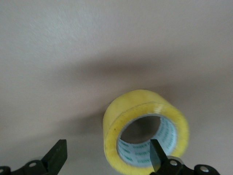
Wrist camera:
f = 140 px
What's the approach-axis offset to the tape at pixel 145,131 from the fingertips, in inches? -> 2.2
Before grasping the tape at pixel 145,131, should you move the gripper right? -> Yes.
